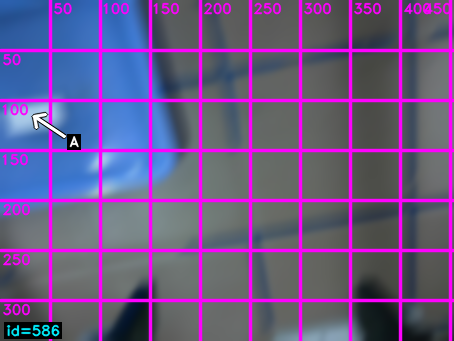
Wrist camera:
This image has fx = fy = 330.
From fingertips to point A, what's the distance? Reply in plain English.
Roughly 38.3 centimetres.
